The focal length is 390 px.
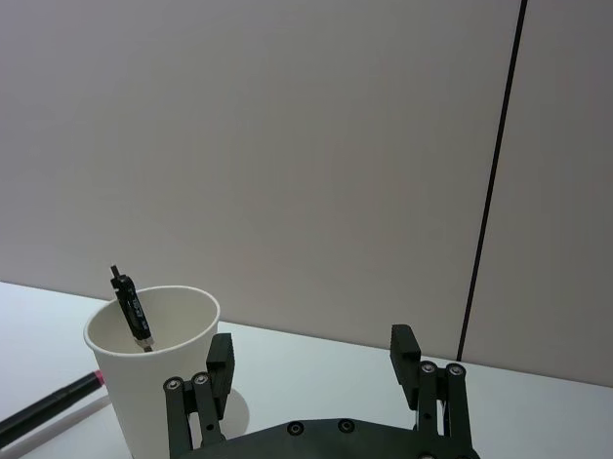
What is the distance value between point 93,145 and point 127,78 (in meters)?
0.09

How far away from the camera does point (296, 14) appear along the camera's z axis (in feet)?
1.02

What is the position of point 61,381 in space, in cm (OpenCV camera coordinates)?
(-23.8, 14.8, 36.8)

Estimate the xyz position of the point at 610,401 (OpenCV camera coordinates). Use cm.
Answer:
(28.1, 16.0, 35.6)

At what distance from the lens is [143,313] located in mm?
295

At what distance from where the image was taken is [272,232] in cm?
40.0

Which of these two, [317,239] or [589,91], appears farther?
[317,239]

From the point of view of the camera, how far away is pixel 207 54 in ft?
1.13

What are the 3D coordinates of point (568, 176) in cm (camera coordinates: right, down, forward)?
(20.7, -4.2, 30.3)

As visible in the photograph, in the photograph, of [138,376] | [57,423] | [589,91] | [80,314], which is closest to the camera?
[138,376]

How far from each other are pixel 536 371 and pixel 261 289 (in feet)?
0.96

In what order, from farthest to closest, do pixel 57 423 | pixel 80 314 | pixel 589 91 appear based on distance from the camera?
pixel 80 314 > pixel 57 423 > pixel 589 91

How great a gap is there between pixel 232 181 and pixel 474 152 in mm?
226

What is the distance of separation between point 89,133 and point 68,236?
150 millimetres

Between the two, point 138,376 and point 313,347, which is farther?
point 313,347

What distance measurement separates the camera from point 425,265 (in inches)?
14.48

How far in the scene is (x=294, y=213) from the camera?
0.39 metres

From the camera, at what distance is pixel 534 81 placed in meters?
0.28

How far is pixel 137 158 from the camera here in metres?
0.41

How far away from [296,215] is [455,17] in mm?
213

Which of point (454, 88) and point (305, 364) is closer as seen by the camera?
point (454, 88)

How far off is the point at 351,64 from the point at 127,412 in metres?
0.31

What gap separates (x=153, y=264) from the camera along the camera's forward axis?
46.4 cm
